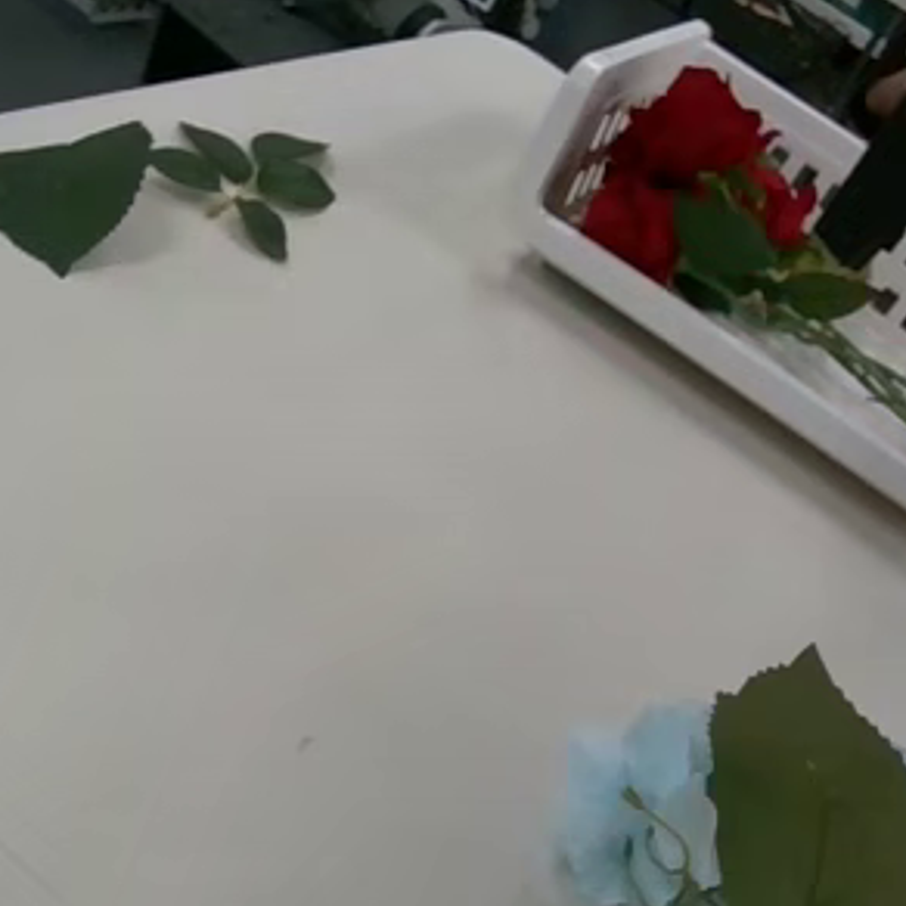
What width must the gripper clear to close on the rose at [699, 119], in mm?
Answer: I'd say 69 millimeters.
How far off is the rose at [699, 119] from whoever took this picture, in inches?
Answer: Approximately 27.8 inches.
